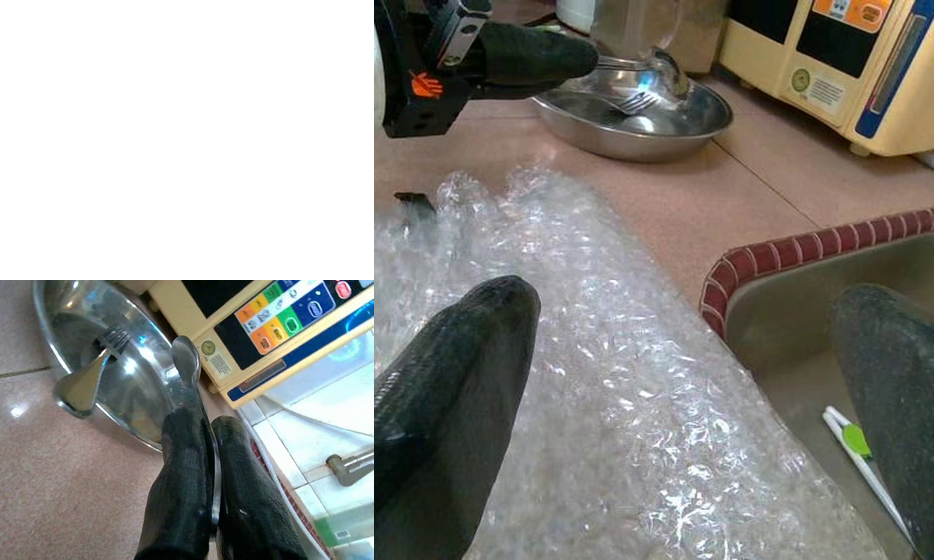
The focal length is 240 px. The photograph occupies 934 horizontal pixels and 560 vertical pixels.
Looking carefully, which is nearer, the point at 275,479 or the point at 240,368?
the point at 240,368

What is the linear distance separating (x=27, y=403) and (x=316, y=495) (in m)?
0.62

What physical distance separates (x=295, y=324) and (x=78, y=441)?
0.953 ft

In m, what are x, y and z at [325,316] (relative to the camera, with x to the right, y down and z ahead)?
(0.171, -0.128, 0.287)

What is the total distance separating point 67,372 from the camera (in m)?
0.13

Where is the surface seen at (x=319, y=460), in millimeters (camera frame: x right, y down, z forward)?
(301, 93, 530)

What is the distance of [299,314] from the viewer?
0.952 ft

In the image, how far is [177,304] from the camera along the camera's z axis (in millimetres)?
311

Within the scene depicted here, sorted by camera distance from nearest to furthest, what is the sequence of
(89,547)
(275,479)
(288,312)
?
(89,547), (288,312), (275,479)

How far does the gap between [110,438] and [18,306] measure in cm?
9.9

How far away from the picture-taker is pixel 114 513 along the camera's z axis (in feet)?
0.41

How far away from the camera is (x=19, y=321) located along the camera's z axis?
139 mm

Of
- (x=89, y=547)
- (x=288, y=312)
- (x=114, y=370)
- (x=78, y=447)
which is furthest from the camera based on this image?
(x=288, y=312)

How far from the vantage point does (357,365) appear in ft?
1.47

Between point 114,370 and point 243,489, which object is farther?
point 114,370

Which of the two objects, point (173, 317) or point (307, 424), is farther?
point (307, 424)

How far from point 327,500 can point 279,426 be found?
23.3 cm

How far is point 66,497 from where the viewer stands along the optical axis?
108 mm

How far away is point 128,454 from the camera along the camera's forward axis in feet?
0.51

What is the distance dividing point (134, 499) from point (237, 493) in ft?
0.31

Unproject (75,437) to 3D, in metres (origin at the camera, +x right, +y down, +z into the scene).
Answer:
(-0.061, 0.010, 0.128)

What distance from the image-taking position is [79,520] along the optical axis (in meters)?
0.11

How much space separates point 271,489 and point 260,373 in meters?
0.29
